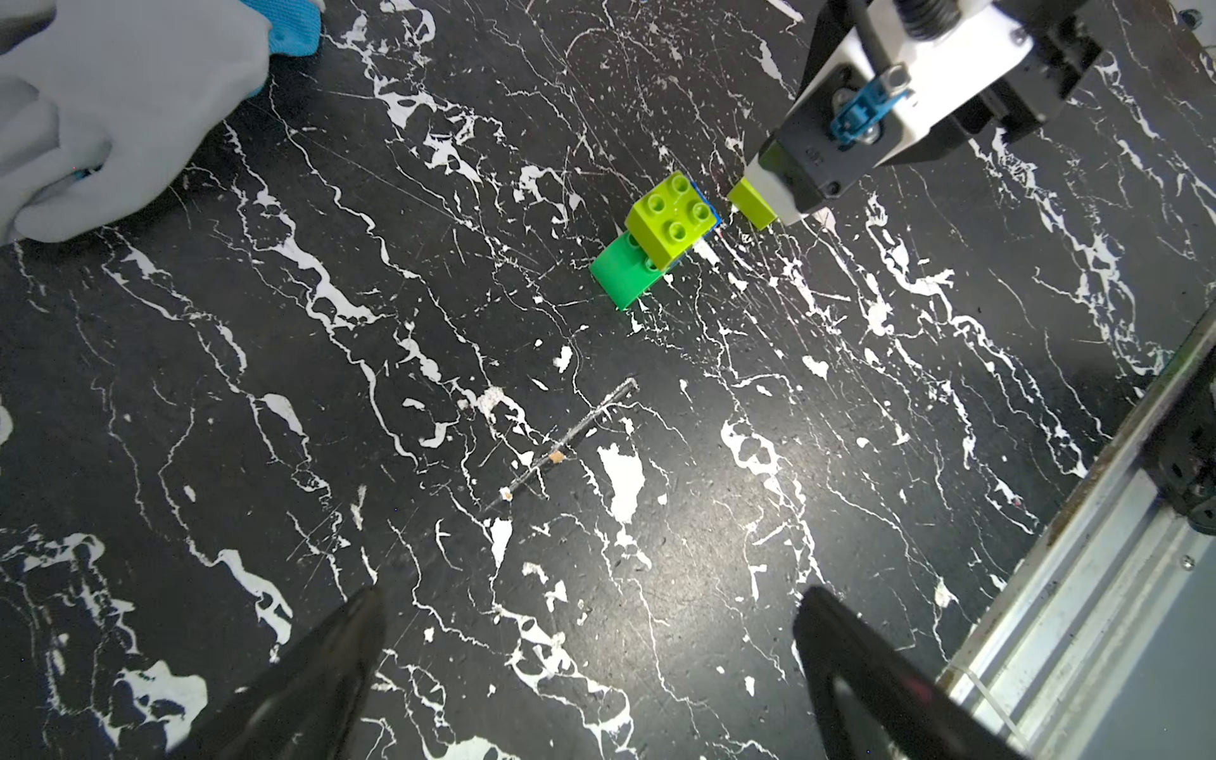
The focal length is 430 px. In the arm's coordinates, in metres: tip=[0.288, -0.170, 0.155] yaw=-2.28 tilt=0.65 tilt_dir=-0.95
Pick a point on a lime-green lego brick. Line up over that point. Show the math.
Lime-green lego brick: pixel (673, 217)
Spot straight below the gripper: (548, 515)
Offset right in the picture ≈ 0.053 m
Offset up in the picture ≈ 0.138 m
Picture right, in the arm's axes = (cos(yaw), sin(yaw)) = (cos(-2.28), sin(-2.28)) = (-0.651, -0.759)
Picture up, in the arm's axes = (-sin(yaw), cos(yaw)) = (0.759, -0.651)
Move = offset right × picture right + offset up × picture up = 0.053 × (-0.651, -0.759) + 0.138 × (0.759, -0.651) = (0.070, -0.130) m
New position = tip + move = (0.288, -0.170) + (0.070, -0.130) = (0.358, -0.300) m
Length of the move = √(0.070² + (-0.130)²) = 0.148 m
Already lined up (within 0.02 m)? 0.148 ≥ 0.02, so no
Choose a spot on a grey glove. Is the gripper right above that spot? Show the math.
Grey glove: pixel (133, 75)
Spot straight below the gripper: (548, 515)
Offset right in the picture ≈ -0.203 m
Offset up in the picture ≈ 0.199 m
Picture right, in the arm's axes = (cos(yaw), sin(yaw)) = (cos(-2.28), sin(-2.28)) = (-0.651, -0.759)
Picture up, in the arm's axes = (-sin(yaw), cos(yaw)) = (0.759, -0.651)
Move = offset right × picture right + offset up × picture up = -0.203 × (-0.651, -0.759) + 0.199 × (0.759, -0.651) = (0.283, 0.025) m
New position = tip + move = (0.288, -0.170) + (0.283, 0.025) = (0.571, -0.145) m
Length of the move = √(0.283² + 0.025²) = 0.284 m
Lined up (within 0.02 m)? 0.284 ≥ 0.02, so no
